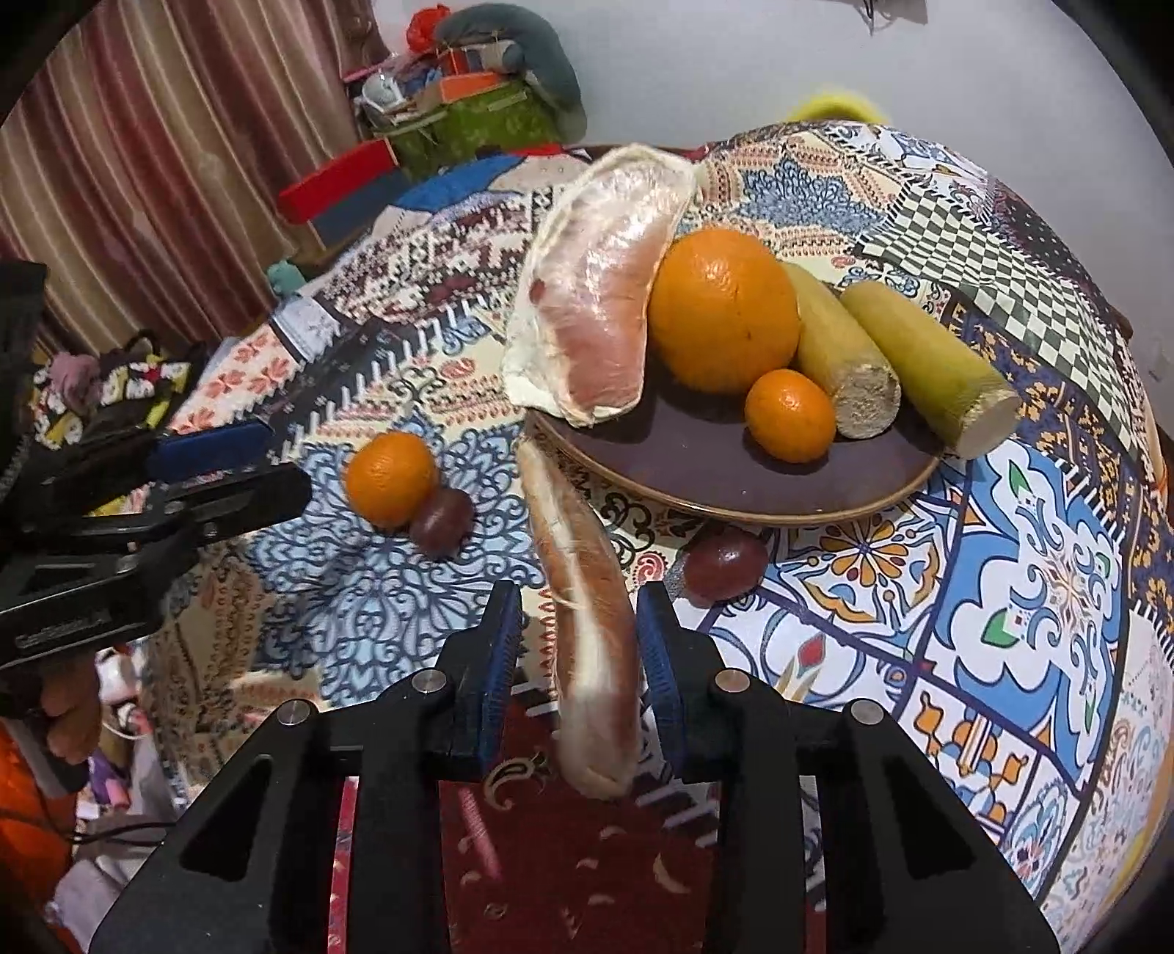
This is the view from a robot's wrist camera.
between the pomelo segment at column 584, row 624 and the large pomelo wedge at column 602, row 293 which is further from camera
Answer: The large pomelo wedge
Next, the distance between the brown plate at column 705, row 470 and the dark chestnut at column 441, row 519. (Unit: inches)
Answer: 3.7 in
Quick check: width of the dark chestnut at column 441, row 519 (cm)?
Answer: 2.0 cm
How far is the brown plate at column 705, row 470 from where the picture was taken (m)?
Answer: 0.155 m
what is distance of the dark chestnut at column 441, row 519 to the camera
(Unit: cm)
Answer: 15.6 cm
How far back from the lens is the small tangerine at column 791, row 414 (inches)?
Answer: 5.3 in
